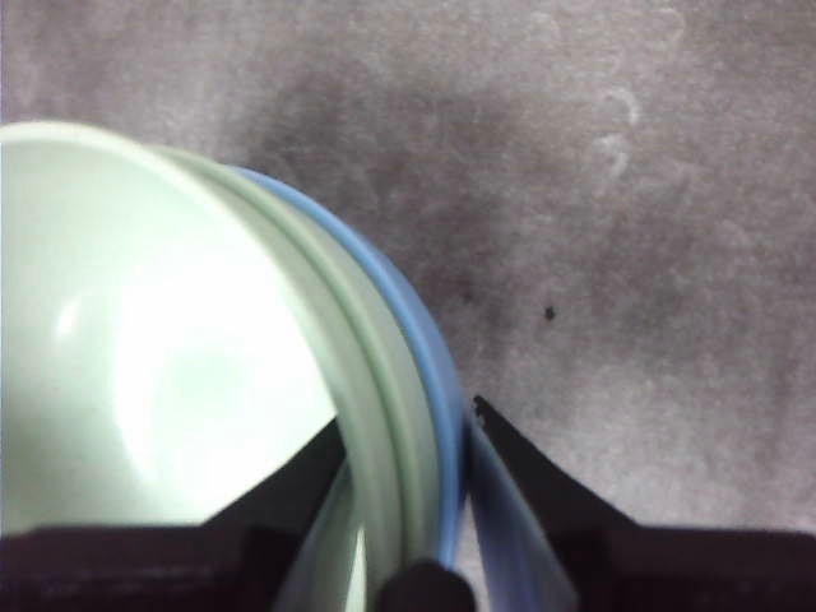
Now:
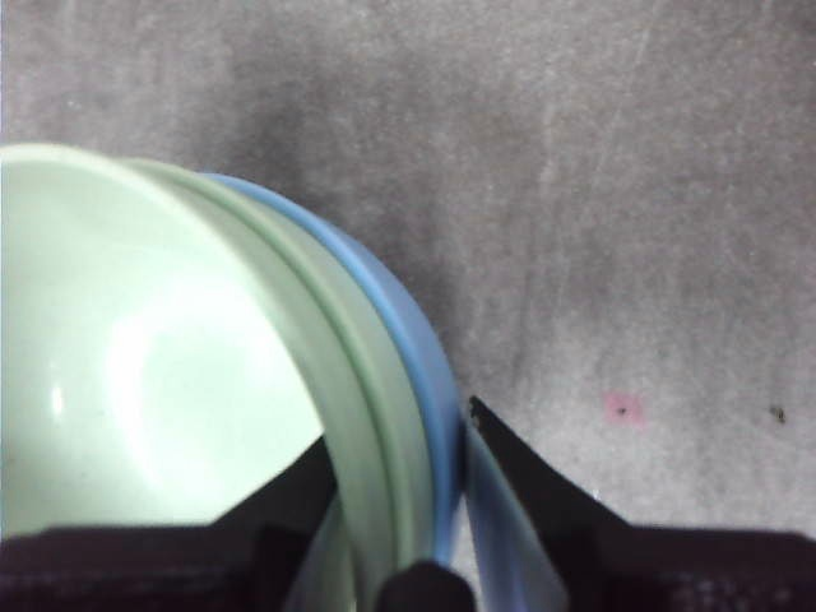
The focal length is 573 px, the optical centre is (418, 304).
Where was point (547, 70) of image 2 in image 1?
out of view
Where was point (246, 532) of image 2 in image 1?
on the gripper
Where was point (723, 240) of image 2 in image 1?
out of view
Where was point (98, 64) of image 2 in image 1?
out of view
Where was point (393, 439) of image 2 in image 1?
moved
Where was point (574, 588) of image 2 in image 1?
on the gripper
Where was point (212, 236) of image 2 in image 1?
moved
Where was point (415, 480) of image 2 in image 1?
moved
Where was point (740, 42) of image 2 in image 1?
out of view
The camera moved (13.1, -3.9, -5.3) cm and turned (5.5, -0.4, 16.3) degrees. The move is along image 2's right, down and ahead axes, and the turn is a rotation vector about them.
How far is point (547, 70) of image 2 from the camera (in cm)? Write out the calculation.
Same point in image 1: out of view, so can't triangulate
Depth ≈ 16.4 cm
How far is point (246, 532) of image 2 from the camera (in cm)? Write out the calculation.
Same point in image 1: it moves with the camera, so can't triangulate
Depth ≈ 5.8 cm
